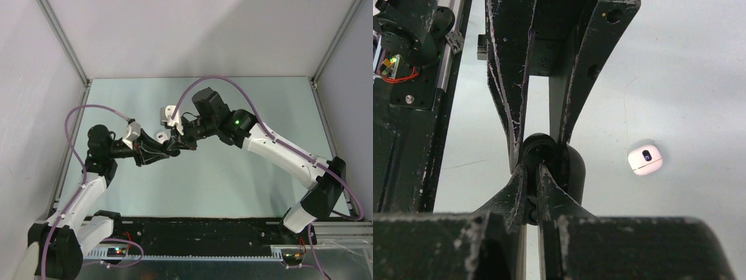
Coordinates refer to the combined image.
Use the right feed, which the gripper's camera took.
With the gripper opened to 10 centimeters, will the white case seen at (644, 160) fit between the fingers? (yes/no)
yes
